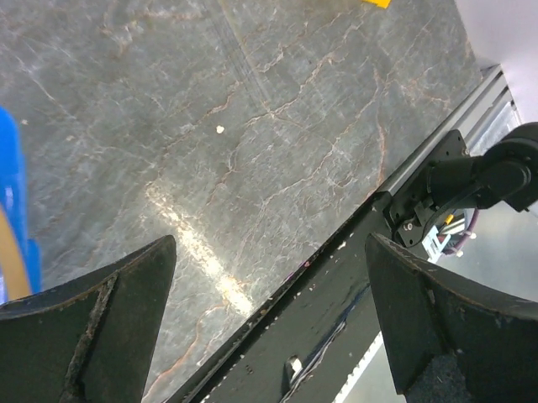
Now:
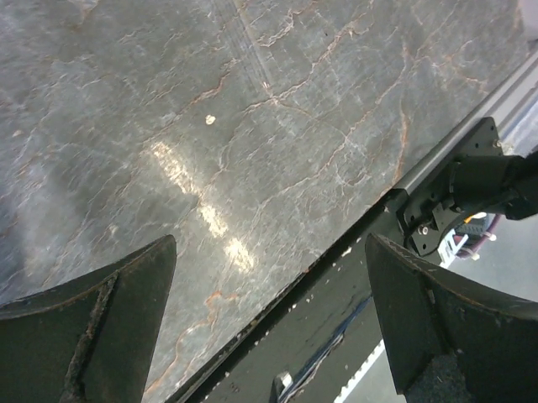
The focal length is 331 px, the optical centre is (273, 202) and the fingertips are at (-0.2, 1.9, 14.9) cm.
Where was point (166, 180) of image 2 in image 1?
[185, 178]
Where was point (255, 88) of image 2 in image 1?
[256, 104]
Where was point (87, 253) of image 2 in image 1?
[122, 238]
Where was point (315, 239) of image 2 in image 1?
[313, 233]
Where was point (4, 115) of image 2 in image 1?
[60, 124]
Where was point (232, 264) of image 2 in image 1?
[242, 253]
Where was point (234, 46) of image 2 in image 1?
[237, 72]
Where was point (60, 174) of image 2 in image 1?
[101, 171]
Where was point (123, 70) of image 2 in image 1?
[151, 89]
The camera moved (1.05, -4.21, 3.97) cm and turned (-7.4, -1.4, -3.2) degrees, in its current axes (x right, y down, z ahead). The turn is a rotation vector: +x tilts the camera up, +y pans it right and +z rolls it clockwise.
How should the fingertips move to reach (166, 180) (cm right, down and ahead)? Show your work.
Same point in image 1: (185, 178)
Lens distortion: small
With the camera's turn undone = (185, 178) rotated by (7.4, 1.4, 3.2) degrees = (195, 130)
Parallax in y = 130 - 180 = -50 px
Pixels from centre = 130 - 202 = -72 px
Depth = (focal length * move down - pixels from centre * move ahead) / parallax = (331 * (-4.21) - (-72) * 3.97) / (-50) = (-1393.51 - (-285.84)) / (-50) = -1107.67 / (-50) = 22.2 cm
Right of the camera = (x - centre x) * depth / focal length = (166 - 273) * 22.2 / 331 = -7.2 cm
Down from the camera = (y - centre y) * depth / focal length = (180 - 202) * 22.2 / 331 = -1.5 cm
From the fingertips = (right, down, depth) - fingertips = (-7.2, -1.5, 22.2) - (-0.2, 1.9, 14.9) = (-7.0, -3.4, 7.3) cm
Between the fingers? no
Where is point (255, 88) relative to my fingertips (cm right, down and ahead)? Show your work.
Same point in image 1: (256, 104)
Lens distortion: small
With the camera's turn undone = (256, 104) rotated by (7.4, 1.4, 3.2) degrees = (270, 55)
Parallax in y = 55 - 88 = -33 px
Pixels from centre = 55 - 202 = -147 px
Depth = (focal length * move down - pixels from centre * move ahead) / parallax = (331 * (-4.21) - (-147) * 3.97) / (-33) = (-1393.51 - (-583.59)) / (-33) = -809.92 / (-33) = 24.5 cm
Right of the camera = (x - centre x) * depth / focal length = (255 - 273) * 24.5 / 331 = -1.3 cm
Down from the camera = (y - centre y) * depth / focal length = (88 - 202) * 24.5 / 331 = -8.4 cm
From the fingertips = (right, down, depth) - fingertips = (-1.3, -8.4, 24.5) - (-0.2, 1.9, 14.9) = (-1.1, -10.3, 9.6) cm
Between the fingers? no
